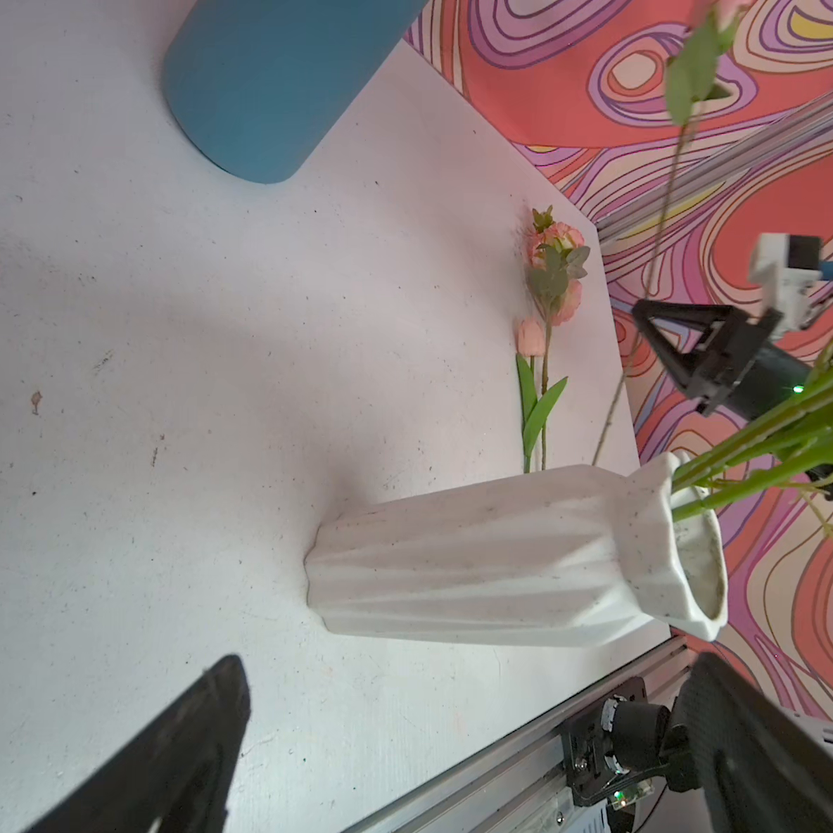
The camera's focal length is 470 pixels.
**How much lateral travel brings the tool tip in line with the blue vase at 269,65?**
Left 11.5 cm

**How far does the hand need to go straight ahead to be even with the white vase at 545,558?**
8.8 cm

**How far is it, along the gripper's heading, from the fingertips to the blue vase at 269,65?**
26.9 cm

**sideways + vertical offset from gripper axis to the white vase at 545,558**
Right 3.3 cm, down 5.0 cm

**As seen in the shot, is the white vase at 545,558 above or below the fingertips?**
Above

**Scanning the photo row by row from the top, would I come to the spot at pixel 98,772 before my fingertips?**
No

